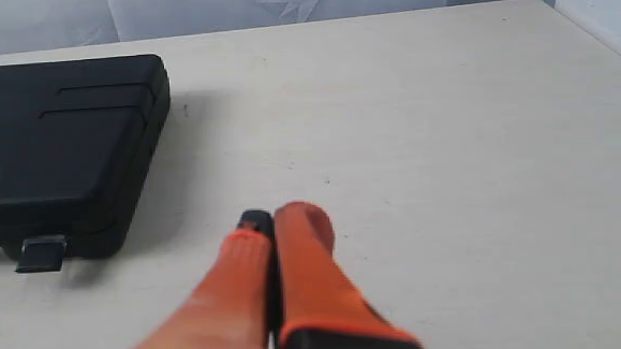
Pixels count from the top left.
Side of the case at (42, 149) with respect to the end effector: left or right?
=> Left.
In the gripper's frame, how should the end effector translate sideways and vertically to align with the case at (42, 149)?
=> Left by 16.7 cm; down by 9.4 cm.
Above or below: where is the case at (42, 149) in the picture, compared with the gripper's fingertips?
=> Above.
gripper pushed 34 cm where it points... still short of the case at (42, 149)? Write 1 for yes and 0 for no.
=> 0
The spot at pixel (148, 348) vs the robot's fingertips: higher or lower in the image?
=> Lower.
